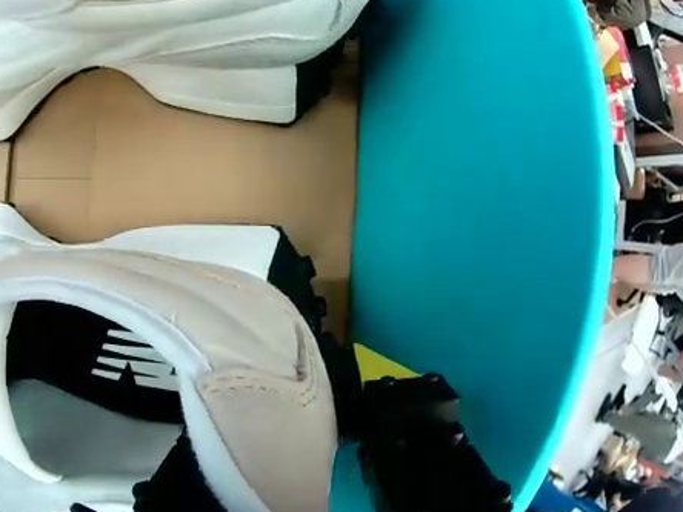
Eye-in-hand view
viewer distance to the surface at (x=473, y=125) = 82 mm.
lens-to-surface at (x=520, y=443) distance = 62 mm.
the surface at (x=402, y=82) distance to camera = 119 mm.
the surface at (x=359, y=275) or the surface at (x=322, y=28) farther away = The surface at (x=359, y=275).
